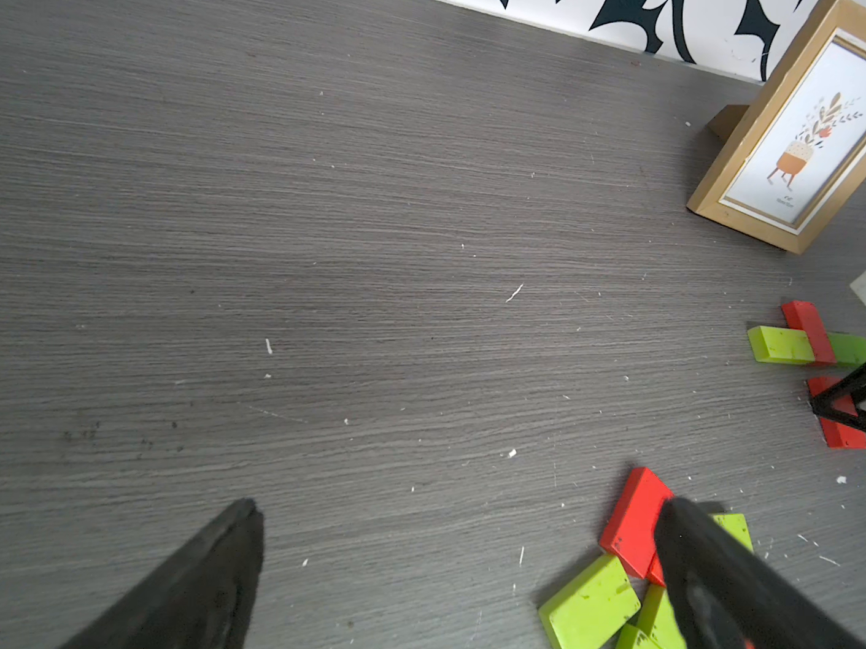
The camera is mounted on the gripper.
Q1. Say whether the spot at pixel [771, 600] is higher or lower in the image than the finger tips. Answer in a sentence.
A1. The spot at pixel [771, 600] is lower in the image.

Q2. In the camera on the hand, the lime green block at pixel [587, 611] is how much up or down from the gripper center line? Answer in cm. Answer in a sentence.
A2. The up/down move of the end effector in its own frame that lines it up with the lime green block at pixel [587, 611] is 18.4 centimeters down.

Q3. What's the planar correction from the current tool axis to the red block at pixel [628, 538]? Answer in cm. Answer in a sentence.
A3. Centering the claw on the red block at pixel [628, 538] means moving it 11.6 centimeters right and 17.1 centimeters down.

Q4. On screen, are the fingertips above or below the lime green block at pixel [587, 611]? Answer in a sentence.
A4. The fingertips appear above the lime green block at pixel [587, 611] in the picture.

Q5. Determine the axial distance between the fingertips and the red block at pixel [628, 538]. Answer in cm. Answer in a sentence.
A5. The fingertips would draw level with the red block at pixel [628, 538] after a forward move of 11.1 centimeters.

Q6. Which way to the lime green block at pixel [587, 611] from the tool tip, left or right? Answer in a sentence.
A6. In this image, the lime green block at pixel [587, 611] sits on the gripper's right.

